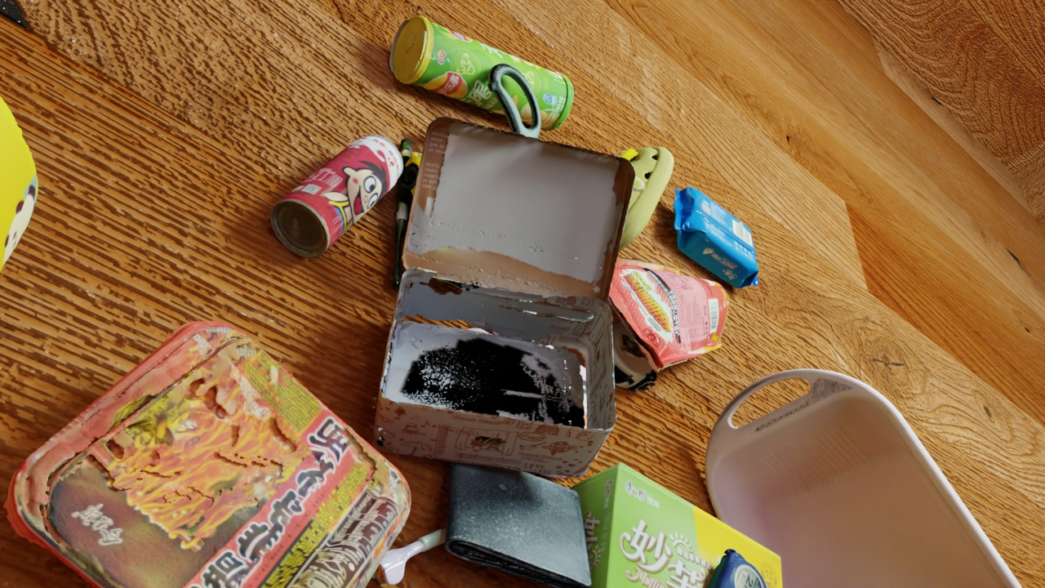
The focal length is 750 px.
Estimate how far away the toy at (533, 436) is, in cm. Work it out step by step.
Edge pixels: (470, 439), (606, 438)
True size across the line of sight ≈ 12.2 cm
Size in pixels = √((606 − 470)² + (439 − 438)²) = 136 px
Depth = focal length × true size ÷ size in pixels = 750 × 12.2 ÷ 136 = 67.3 cm
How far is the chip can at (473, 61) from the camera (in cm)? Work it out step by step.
Edge pixels: (393, 42), (569, 114)
True size across the line of sight ≈ 21.8 cm
Size in pixels = √((569 − 393)² + (114 − 42)²) = 190 px
Depth = focal length × true size ÷ size in pixels = 750 × 21.8 ÷ 190 = 86.1 cm
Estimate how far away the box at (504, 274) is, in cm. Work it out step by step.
Edge pixels: (541, 140), (486, 465)
True size across the line of sight ≈ 26.6 cm
Size in pixels = √((541 − 486)² + (465 − 140)²) = 330 px
Depth = focal length × true size ÷ size in pixels = 750 × 26.6 ÷ 330 = 60.5 cm
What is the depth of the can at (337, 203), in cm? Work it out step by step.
Edge pixels: (281, 243), (396, 146)
True size across the line of sight ≈ 12.9 cm
Size in pixels = √((396 − 281)² + (243 − 146)²) = 150 px
Depth = focal length × true size ÷ size in pixels = 750 × 12.9 ÷ 150 = 64.5 cm
